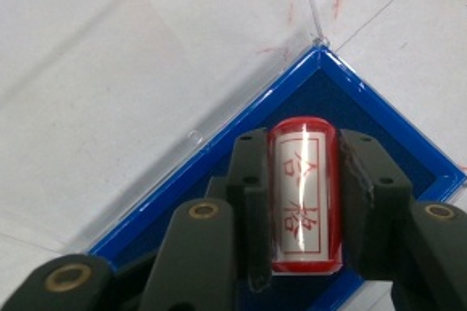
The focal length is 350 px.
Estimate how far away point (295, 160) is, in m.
0.104
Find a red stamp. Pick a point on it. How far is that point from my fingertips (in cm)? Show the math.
Where the fingertips would meet: pixel (294, 178), depth ≈ 10.8 cm
Red stamp: pixel (303, 197), depth ≈ 10.2 cm
Ahead = object depth − fingertip depth = 10.2 − 10.8 = -0.6 cm
Right of the fingertips ≈ 0.3 cm
Down from the fingertips ≈ 0.6 cm
Distance = √(ahead² + right² + down²) = √((-0.6)² + 0.3² + 0.6²) = 0.9 cm
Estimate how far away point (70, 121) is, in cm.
16.4
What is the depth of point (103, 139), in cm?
16.2
